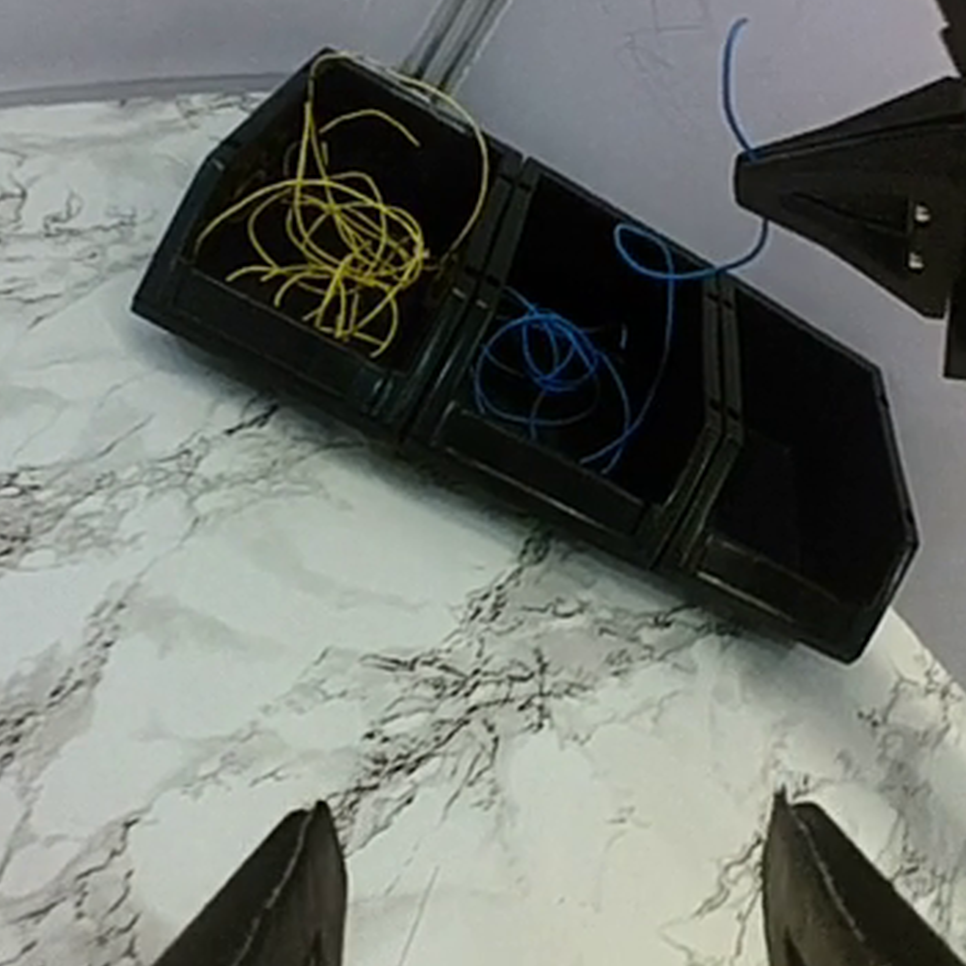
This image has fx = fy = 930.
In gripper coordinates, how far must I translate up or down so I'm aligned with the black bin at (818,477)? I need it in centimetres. Down: 17.9 cm.
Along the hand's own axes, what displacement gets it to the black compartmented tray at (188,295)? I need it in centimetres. Left: 14.2 cm, down: 3.0 cm, forward: 26.3 cm.
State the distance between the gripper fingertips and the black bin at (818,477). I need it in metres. 0.443 m.
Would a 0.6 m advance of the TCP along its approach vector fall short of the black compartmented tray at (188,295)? No.
